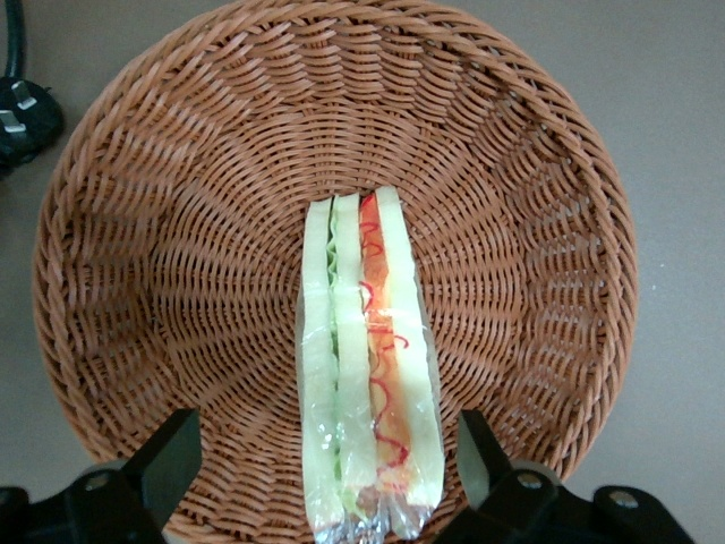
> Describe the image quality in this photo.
Fairly clear, slightly soft and grainy
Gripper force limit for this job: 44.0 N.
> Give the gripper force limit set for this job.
44.0 N
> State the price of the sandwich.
The photo doesn't show what it costs, so I can't tell.
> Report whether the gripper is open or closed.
The gripper is open, with a wide gap between its jaws.
> Identify whichever of the sandwich @ (365, 363) and the basket @ (148, 227) lies farther from the camera.
the basket
